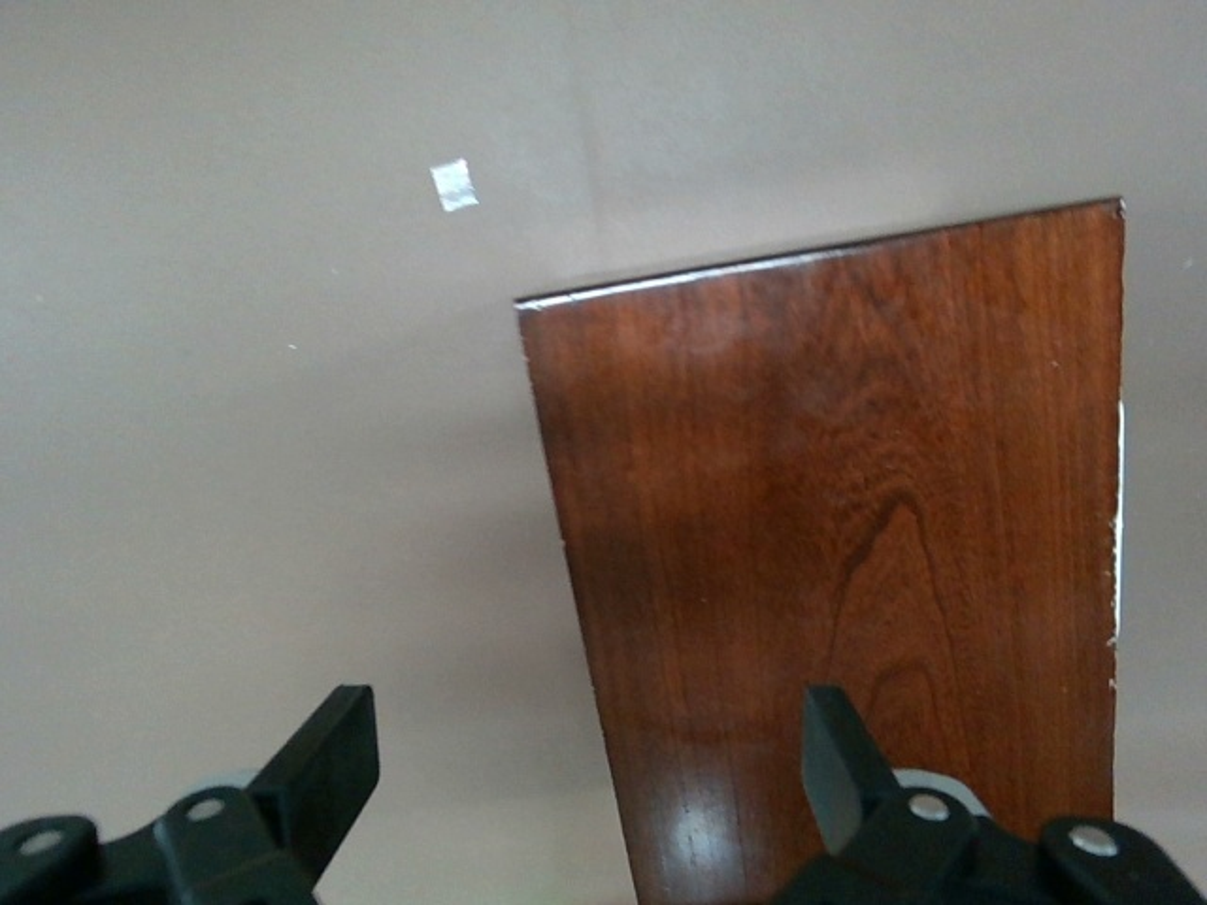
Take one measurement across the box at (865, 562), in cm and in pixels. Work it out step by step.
Physical size ≈ 25.7 cm
Endpoints: (577, 612), (1121, 519)
Size in the image = √((1121 - 577)² + (612 - 519)²) = 552 px
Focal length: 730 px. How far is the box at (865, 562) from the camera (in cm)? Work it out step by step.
Distance = focal length × physical size / size in the image = 730 × 25.7 / 552 = 34.0 cm
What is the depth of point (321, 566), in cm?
58.0
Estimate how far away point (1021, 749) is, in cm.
37.3
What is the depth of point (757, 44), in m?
0.474
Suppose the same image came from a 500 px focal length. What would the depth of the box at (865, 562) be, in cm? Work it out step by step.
Distance = focal length × physical size / size in the image = 500 × 25.7 / 552 = 23.3 cm
